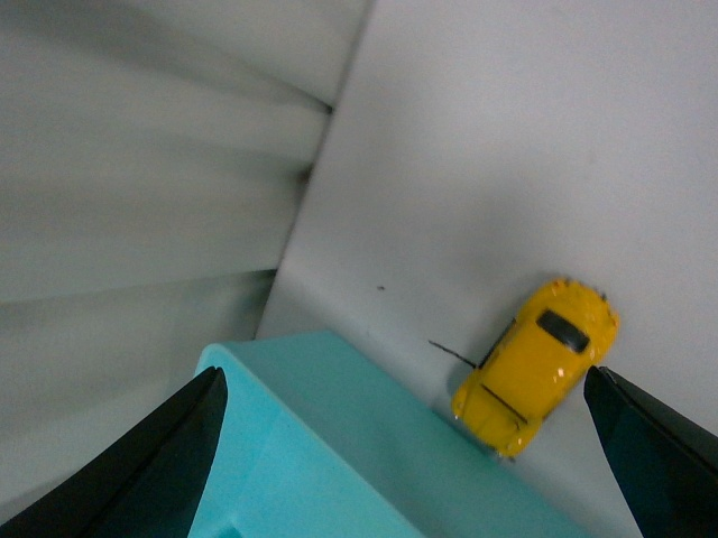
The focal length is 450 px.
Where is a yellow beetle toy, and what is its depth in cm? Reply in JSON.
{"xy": [536, 364], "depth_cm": 21.7}
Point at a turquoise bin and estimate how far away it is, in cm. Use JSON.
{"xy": [337, 448], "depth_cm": 20.8}
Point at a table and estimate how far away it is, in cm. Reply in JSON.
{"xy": [505, 135], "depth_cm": 25.9}
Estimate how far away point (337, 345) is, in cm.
31.0
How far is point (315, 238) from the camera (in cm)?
33.1
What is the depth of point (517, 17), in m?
0.25
